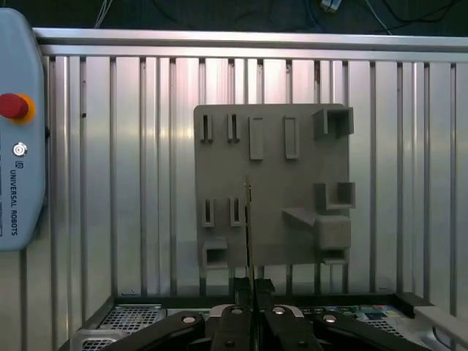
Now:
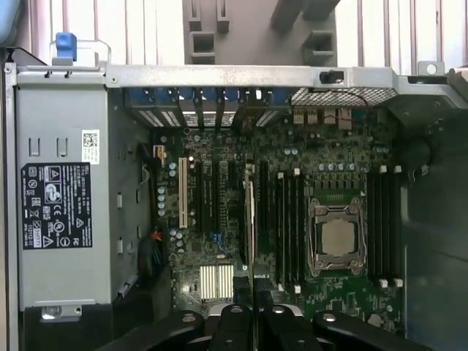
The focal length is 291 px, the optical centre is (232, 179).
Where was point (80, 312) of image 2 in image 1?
out of view
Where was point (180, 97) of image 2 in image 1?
out of view
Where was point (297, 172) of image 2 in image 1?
out of view
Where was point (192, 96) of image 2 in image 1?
out of view
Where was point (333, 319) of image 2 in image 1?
on the gripper
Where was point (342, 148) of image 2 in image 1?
hidden
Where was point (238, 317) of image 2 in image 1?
on the gripper
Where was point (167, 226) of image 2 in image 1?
out of view
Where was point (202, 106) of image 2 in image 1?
out of view
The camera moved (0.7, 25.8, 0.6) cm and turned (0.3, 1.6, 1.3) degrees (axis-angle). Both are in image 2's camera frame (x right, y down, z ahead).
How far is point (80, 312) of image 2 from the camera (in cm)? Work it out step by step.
Match in image 1: out of view, so can't triangulate
Depth ≈ 21.7 cm
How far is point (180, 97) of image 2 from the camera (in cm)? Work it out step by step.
Match in image 1: out of view, so can't triangulate
Depth ≈ 25.5 cm
